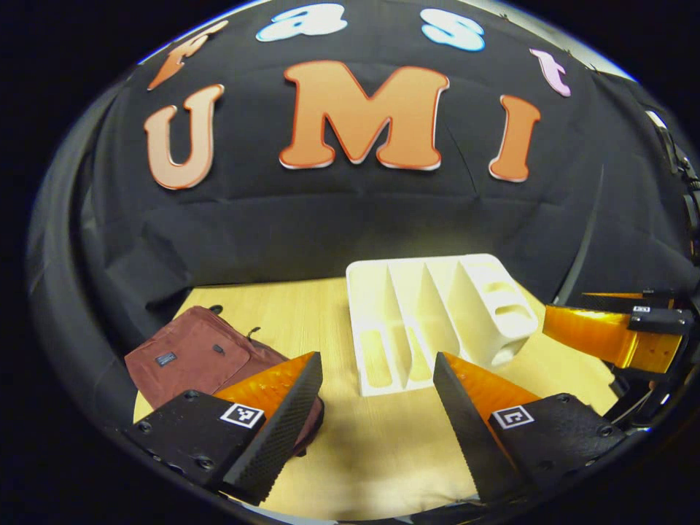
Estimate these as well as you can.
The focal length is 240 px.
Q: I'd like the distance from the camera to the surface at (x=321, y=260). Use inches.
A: 26.9 inches
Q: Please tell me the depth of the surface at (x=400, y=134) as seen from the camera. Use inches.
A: 17.4 inches
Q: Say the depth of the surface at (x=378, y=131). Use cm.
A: 43.2 centimeters
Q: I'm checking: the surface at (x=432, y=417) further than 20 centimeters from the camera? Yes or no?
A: yes
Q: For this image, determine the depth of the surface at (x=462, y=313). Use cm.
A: 46.7 centimeters
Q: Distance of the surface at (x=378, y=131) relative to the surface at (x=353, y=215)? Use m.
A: 0.248 meters
